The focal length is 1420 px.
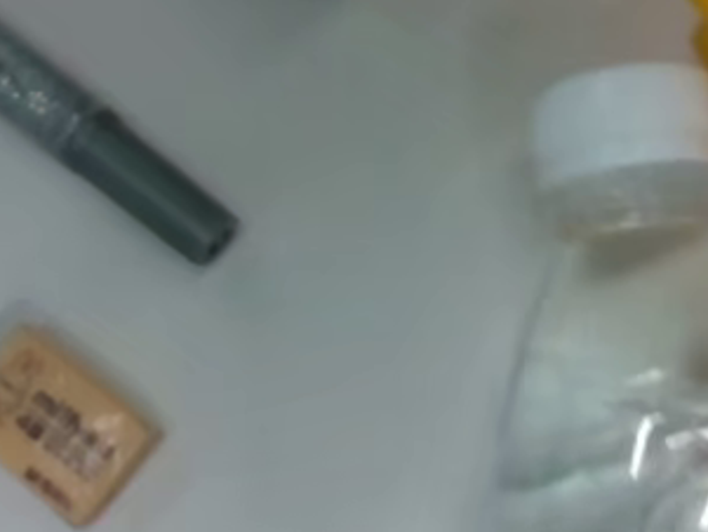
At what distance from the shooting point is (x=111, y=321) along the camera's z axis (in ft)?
0.88

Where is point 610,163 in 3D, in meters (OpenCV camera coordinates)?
(0.042, -0.017, 0.230)

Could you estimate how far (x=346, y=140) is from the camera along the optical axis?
0.27 metres

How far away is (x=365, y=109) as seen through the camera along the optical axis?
0.899ft

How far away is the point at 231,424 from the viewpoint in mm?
265

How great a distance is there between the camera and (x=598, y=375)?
0.731 feet

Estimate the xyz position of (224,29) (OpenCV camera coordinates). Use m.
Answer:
(-0.025, -0.046, 0.278)

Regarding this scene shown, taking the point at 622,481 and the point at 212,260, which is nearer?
the point at 622,481

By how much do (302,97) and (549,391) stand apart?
8.2cm

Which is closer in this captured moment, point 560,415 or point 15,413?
point 560,415

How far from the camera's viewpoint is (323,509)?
261 millimetres

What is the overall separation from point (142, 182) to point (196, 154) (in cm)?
1.6

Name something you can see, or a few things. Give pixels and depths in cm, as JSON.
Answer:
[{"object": "eraser", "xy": [52, 420], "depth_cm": 25.6}]

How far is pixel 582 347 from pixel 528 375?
0.01 meters

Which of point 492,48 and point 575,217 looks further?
point 492,48

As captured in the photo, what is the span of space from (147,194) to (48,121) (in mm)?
23

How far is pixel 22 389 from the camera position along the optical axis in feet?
0.84

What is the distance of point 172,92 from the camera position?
277 millimetres
